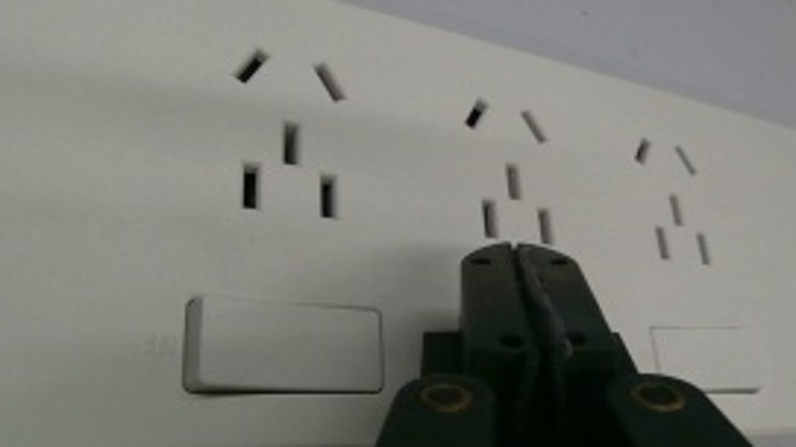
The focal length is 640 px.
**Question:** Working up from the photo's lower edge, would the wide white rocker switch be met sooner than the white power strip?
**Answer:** yes

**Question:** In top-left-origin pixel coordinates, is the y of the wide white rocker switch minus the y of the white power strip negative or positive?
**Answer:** positive

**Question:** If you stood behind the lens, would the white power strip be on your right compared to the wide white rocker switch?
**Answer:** no

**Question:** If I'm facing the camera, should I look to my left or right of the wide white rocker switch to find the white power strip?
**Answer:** right

